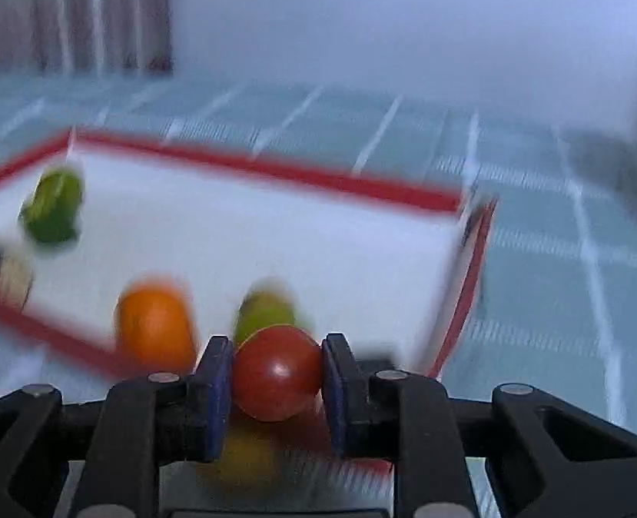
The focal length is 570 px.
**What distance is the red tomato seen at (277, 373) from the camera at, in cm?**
12.5 cm

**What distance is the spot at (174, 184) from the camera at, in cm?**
39.2 cm

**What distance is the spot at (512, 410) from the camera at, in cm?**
8.6 cm

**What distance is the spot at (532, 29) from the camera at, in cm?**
90.7 cm

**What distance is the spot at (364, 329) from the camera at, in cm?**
28.0 cm

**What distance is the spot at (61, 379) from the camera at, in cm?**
23.8 cm

